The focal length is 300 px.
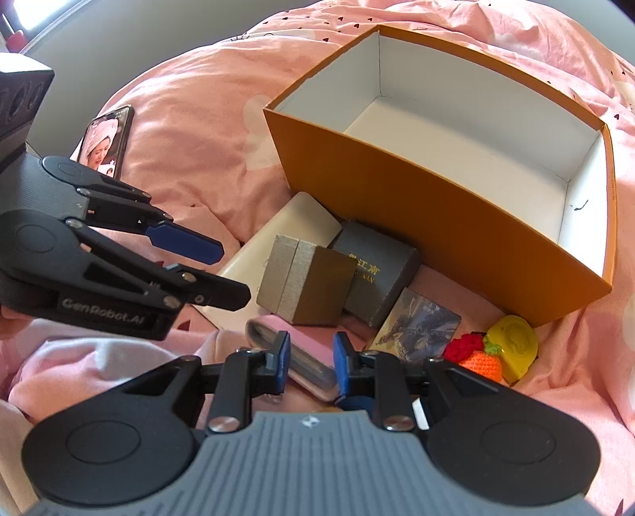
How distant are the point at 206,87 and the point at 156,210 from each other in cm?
20.3

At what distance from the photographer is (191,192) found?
11.03 inches

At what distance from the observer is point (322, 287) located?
0.22 metres

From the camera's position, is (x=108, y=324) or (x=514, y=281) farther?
(x=514, y=281)

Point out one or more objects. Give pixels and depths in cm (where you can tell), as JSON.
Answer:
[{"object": "picture card", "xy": [420, 324], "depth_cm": 23.2}, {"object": "large orange box", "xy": [436, 222], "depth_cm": 20.5}, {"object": "dark grey box", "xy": [376, 278], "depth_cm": 24.5}, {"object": "tan box", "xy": [305, 290], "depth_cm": 21.1}, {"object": "flat pink case", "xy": [307, 357]}, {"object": "yellow toy", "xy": [513, 343], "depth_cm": 20.9}]

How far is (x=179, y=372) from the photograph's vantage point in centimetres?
7.9

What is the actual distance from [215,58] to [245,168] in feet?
0.55

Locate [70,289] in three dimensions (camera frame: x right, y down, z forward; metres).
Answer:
(-0.080, 0.008, 0.075)

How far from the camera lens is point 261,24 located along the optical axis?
457 millimetres

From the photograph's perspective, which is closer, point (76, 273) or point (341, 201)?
point (76, 273)

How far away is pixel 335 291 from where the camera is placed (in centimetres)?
23.6

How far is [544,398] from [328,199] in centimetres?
27.6

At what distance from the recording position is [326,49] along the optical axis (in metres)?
0.37

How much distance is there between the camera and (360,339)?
25.3cm

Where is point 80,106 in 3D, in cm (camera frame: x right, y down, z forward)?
(-97.9, -67.9, 82.4)

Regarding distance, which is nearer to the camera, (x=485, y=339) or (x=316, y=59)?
(x=485, y=339)

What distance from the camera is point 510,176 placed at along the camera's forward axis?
29.2cm

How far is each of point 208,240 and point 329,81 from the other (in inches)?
8.34
